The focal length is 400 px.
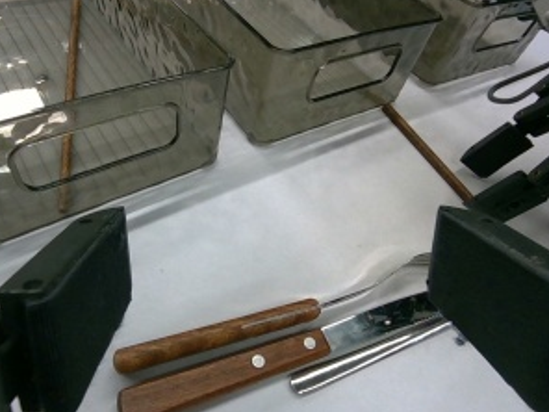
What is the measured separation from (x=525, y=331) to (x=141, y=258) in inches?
7.16

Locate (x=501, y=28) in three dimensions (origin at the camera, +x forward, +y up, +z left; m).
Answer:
(0.369, 0.158, -0.202)

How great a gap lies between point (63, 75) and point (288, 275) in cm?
22.5

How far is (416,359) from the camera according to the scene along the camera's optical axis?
0.21 meters

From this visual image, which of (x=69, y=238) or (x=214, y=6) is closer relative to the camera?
(x=69, y=238)

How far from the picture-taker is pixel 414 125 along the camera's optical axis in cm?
34.1

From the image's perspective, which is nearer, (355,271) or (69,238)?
(69,238)

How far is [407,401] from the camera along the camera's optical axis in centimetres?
19.7

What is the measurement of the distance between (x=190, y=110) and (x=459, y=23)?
250 mm

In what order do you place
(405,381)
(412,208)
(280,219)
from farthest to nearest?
(412,208), (280,219), (405,381)

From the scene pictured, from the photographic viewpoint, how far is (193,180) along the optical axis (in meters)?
0.26

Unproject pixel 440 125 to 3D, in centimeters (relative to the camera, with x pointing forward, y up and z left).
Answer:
(34.7, 6.8, -13.9)

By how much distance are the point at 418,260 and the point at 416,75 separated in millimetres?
210

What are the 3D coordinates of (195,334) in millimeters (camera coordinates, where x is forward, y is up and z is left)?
(182, -59, 36)

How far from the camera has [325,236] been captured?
249 mm

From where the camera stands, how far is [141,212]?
9.14 inches

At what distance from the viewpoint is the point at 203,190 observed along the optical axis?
0.828ft

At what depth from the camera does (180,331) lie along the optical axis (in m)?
0.20

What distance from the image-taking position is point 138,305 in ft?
0.65

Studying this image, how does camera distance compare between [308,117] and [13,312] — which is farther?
[308,117]

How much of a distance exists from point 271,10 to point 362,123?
7.06 inches

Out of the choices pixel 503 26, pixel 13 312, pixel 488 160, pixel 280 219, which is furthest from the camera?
pixel 503 26

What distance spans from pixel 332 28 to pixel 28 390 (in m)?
0.39
